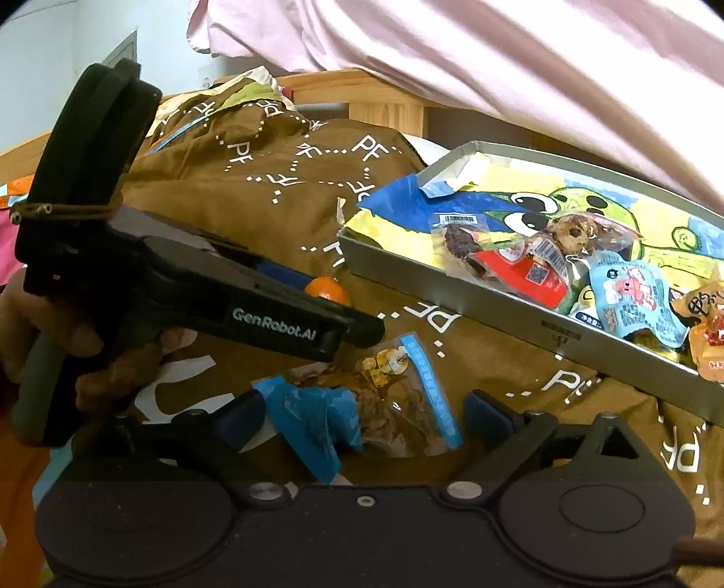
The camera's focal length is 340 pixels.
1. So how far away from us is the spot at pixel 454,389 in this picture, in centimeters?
It's 16.7 centimeters away.
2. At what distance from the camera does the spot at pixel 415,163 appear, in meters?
Close to 0.341 meters.
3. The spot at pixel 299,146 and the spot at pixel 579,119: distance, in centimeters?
~30.9 centimeters
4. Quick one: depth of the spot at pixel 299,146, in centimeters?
Estimated at 33.3 centimeters.
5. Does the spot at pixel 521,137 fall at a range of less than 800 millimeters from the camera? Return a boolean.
true
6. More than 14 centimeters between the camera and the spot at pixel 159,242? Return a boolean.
false
